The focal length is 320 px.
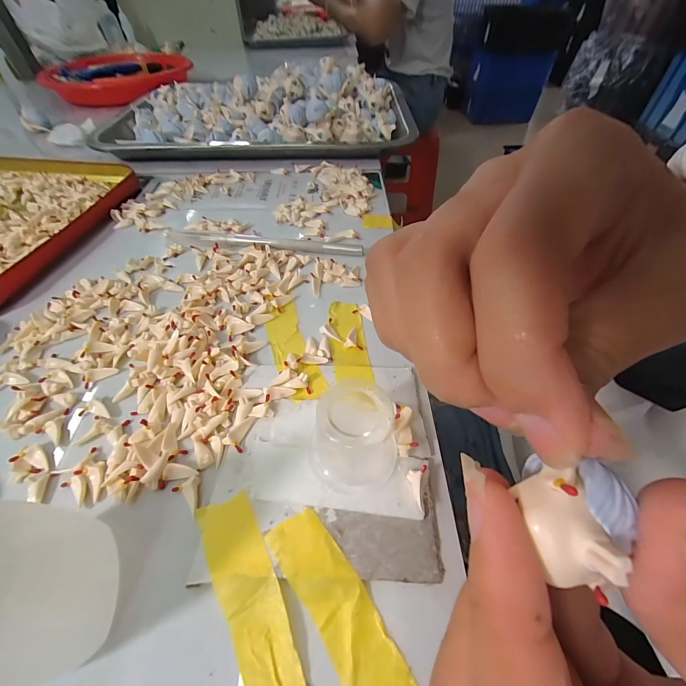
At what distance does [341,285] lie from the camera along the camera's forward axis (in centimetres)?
21.4

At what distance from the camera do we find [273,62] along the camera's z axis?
818 mm

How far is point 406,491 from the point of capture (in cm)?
12.8

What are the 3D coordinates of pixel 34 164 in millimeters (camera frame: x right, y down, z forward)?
(-312, -181, 319)

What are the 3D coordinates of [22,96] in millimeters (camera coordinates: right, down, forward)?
(-568, -438, 560)

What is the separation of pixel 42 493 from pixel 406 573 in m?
0.15

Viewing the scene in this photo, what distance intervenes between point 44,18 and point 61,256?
2.109 feet

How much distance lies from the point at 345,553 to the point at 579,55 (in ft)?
7.01

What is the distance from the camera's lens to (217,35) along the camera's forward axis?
32.05 inches

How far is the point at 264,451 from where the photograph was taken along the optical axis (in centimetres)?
13.9

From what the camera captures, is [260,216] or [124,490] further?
[260,216]

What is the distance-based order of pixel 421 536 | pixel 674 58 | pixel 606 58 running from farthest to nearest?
1. pixel 606 58
2. pixel 674 58
3. pixel 421 536

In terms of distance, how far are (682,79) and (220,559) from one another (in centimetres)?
192.8

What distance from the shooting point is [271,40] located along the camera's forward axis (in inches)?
30.19

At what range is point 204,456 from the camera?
0.14 meters

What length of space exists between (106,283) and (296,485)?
19.0cm

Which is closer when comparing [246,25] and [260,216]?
[260,216]

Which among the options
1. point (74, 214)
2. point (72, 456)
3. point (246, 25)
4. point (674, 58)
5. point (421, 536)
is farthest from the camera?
point (674, 58)

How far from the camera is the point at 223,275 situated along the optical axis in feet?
0.71

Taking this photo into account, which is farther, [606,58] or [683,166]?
[606,58]

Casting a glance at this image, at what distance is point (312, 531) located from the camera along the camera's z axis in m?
0.12

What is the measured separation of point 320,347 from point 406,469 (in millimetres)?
78

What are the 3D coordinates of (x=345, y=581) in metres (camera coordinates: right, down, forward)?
(0.001, 0.084, 0.111)
